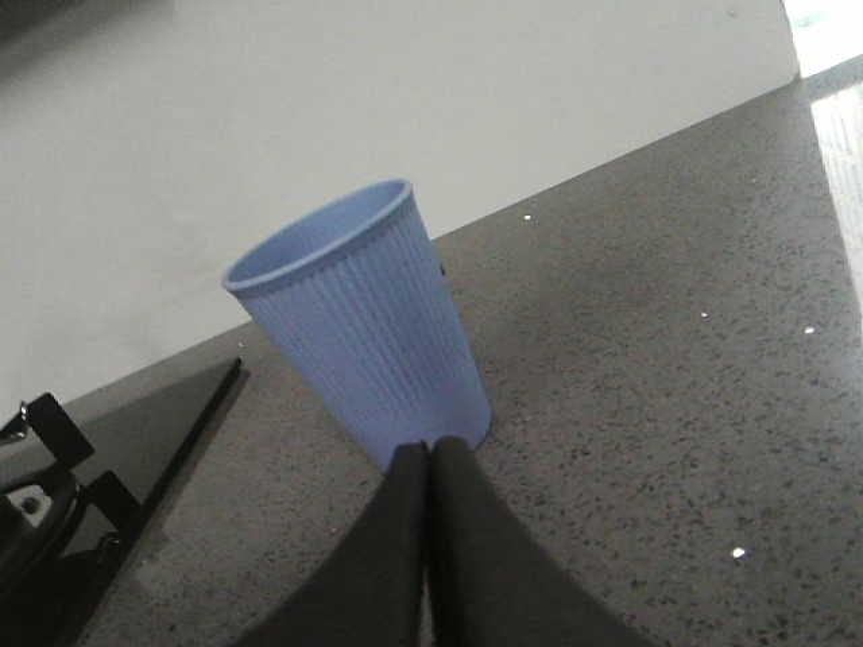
> The light blue ribbed cup: nearer than 60 mm to the end effector's fingertips? (yes/no)
No
